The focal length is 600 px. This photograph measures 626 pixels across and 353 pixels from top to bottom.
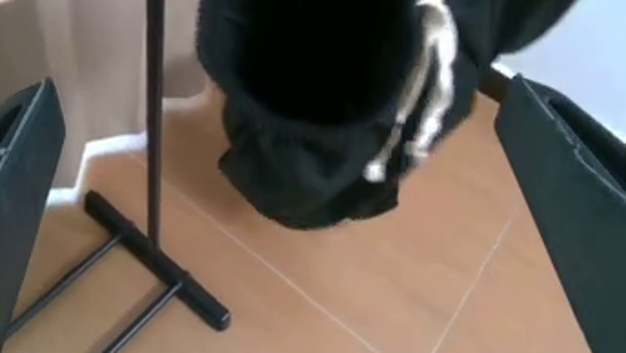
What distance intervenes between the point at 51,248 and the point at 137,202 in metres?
0.198

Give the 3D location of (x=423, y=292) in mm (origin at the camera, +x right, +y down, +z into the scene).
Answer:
(217, 232, 1265)

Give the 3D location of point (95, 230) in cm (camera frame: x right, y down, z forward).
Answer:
(-45.1, 11.1, 119.5)

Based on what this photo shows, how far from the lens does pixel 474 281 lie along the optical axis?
1303mm

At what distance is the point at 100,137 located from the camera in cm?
127.6

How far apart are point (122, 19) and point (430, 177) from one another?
79.7cm

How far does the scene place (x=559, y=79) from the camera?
149.5 cm

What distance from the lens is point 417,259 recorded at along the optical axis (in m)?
1.308

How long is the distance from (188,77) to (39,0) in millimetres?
565

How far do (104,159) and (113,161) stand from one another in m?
0.021

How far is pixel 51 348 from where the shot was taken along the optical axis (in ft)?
3.432

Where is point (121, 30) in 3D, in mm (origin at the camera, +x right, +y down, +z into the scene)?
(-361, -274, 1059)

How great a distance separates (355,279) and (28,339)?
64.0cm

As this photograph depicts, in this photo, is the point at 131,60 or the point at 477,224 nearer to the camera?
the point at 131,60

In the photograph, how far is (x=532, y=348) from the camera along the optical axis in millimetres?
1243

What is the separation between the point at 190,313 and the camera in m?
1.141

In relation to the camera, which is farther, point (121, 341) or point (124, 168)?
point (124, 168)

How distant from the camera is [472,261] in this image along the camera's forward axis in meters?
1.332

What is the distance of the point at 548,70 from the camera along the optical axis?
1494mm

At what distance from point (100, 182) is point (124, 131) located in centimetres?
12.6
